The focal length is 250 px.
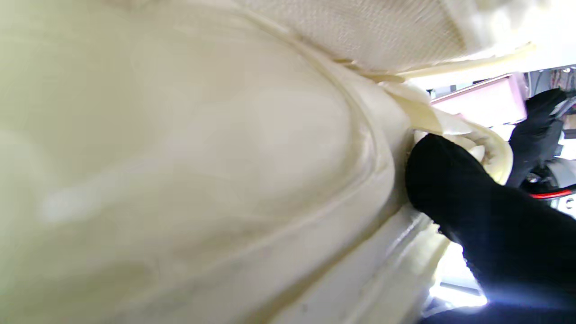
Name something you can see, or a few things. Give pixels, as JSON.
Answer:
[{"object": "cream bag", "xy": [188, 162]}]

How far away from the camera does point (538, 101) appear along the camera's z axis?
7.02 inches

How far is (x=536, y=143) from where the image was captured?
0.626 feet

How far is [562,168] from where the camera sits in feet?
0.771

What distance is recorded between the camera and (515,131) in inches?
7.39
